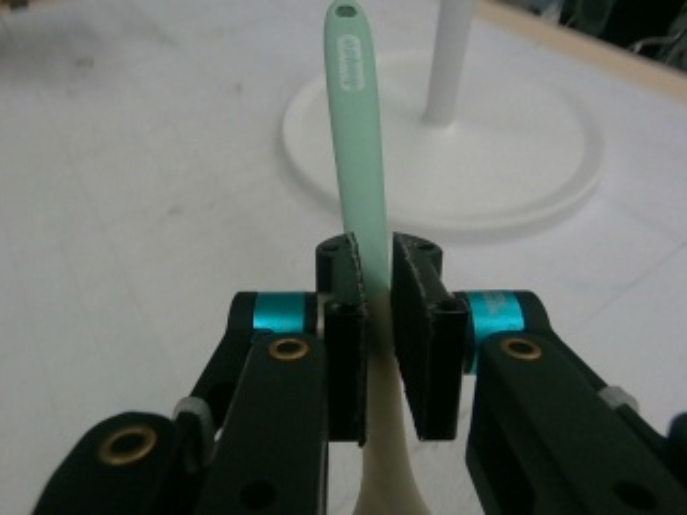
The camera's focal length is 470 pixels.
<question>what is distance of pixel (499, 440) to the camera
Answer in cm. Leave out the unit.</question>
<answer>6.8</answer>
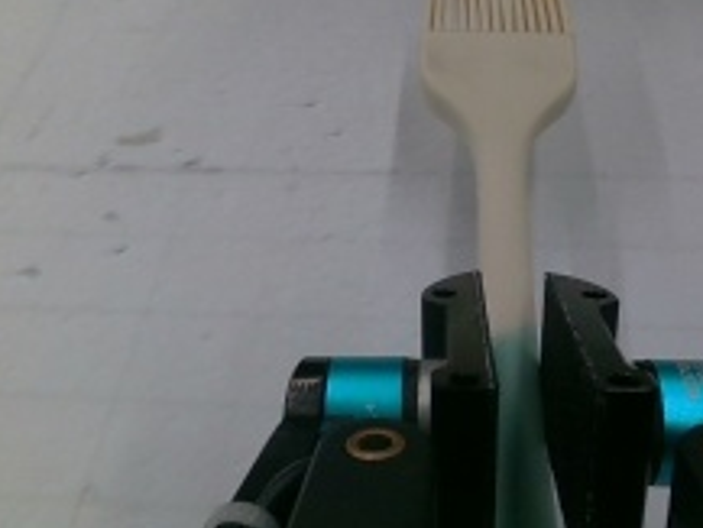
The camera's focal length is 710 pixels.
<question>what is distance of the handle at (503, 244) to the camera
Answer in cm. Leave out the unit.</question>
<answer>11.0</answer>
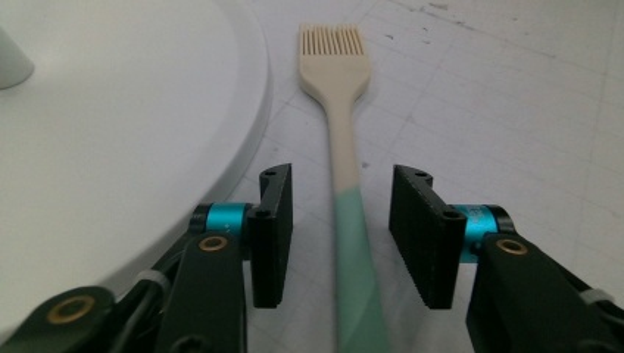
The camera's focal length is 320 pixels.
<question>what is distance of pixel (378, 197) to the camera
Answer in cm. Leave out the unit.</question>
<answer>11.9</answer>
